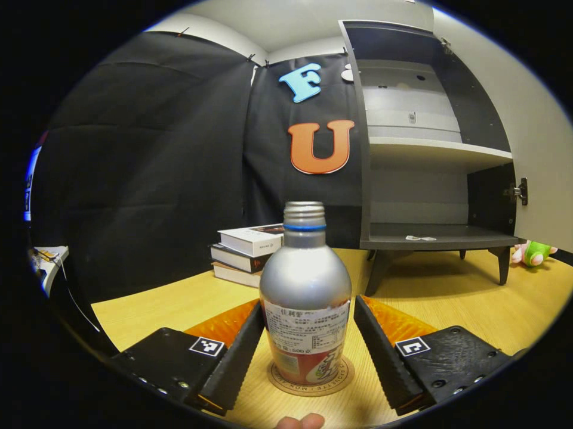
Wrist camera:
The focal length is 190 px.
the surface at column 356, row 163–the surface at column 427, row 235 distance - 46 cm
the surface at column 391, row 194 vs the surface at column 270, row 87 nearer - the surface at column 391, row 194
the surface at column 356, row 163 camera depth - 67 cm
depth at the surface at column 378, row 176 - 49 cm
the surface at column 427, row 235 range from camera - 30 cm
